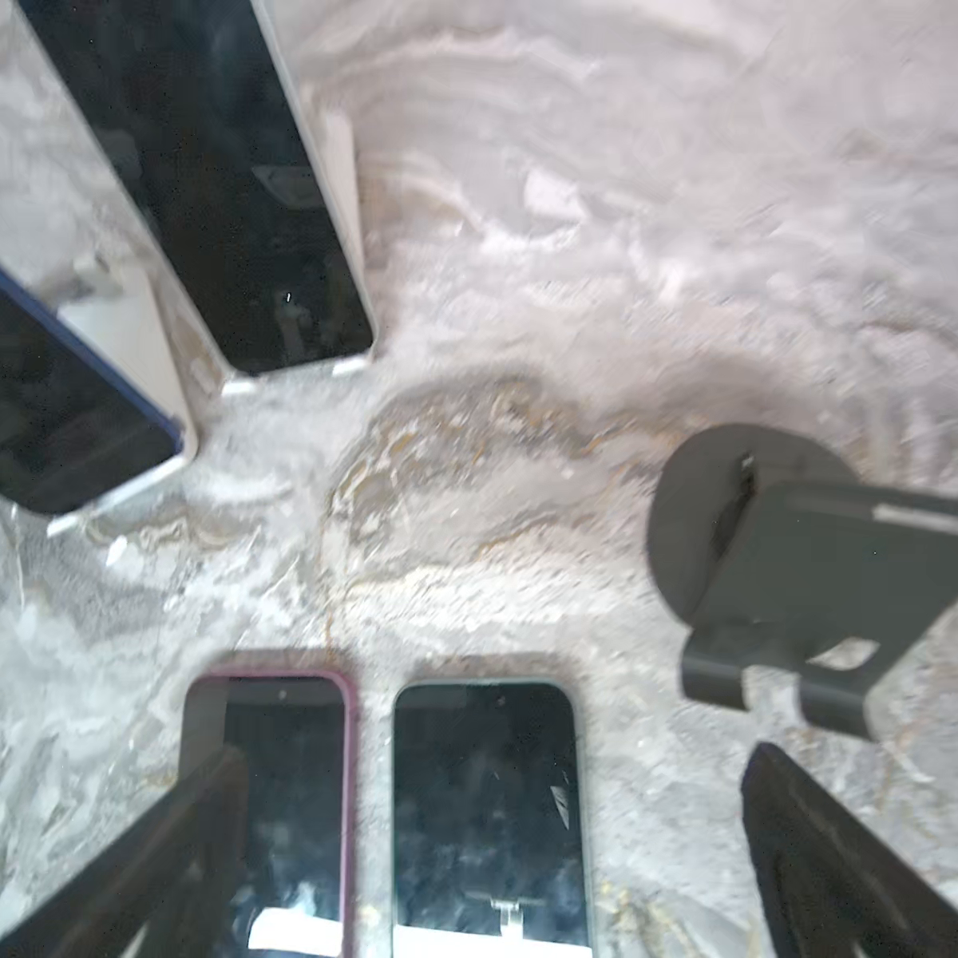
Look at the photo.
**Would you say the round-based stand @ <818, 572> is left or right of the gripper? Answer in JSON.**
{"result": "right"}

